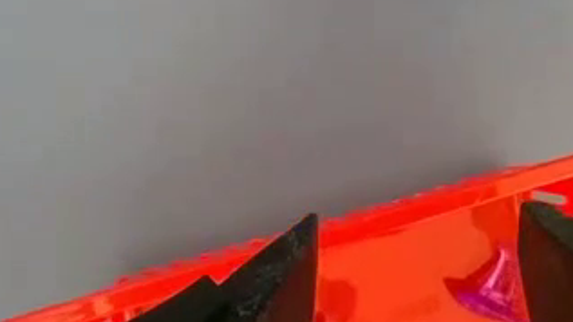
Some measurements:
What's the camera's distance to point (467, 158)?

17.8cm

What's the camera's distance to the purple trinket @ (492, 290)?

17.7cm

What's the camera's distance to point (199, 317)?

6.5cm

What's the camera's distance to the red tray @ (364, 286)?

17.6cm

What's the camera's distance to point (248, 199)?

17.2cm

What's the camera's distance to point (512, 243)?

17.8cm

